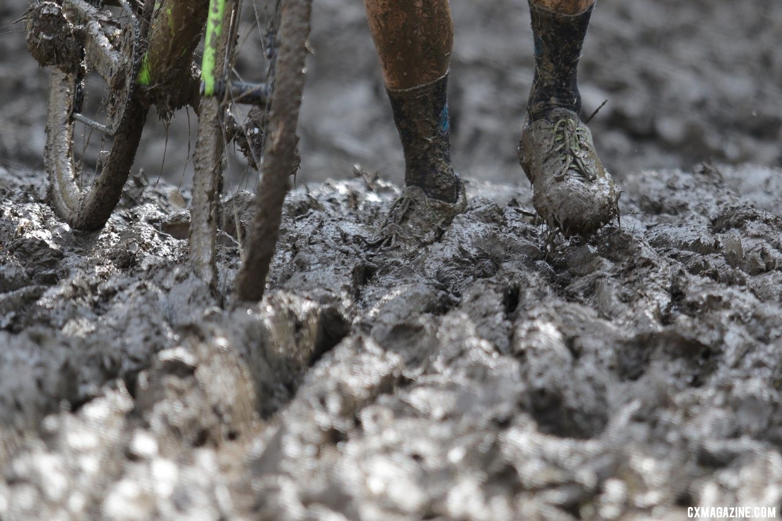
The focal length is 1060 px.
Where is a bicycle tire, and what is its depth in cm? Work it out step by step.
Pixel: (64, 166)
Endpoints: (75, 75), (94, 230)
Span in the image = √((94 - 75)² + (230 - 75)²) = 156 px
Physical span ≈ 22.7 cm
Depth = focal length · physical span / span in the image = 1060 · 22.7 / 156 = 154.2 cm
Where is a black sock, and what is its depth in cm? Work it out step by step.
Pixel: (425, 138)
Endpoints: (416, 87), (438, 198)
Span in the image = √((438 - 416)² + (198 - 87)²) = 113 px
Physical span ≈ 16.3 cm
Depth = focal length · physical span / span in the image = 1060 · 16.3 / 113 = 152.9 cm
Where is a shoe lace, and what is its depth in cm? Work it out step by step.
Pixel: (572, 148)
Endpoints: (564, 118), (581, 176)
Span in the image = √((581 - 564)² + (176 - 118)²) = 60 px
Physical span ≈ 8.2 cm
Depth = focal length · physical span / span in the image = 1060 · 8.2 / 60 = 144.9 cm
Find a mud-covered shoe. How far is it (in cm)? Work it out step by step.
Pixel: (567, 174)
Endpoints: (542, 118), (592, 233)
Span in the image = √((592 - 542)² + (233 - 118)²) = 125 px
Physical span ≈ 16.5 cm
Depth = focal length · physical span / span in the image = 1060 · 16.5 / 125 = 139.9 cm
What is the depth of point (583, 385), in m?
1.040
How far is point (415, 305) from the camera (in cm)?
123.1
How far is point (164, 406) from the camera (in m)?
1.006
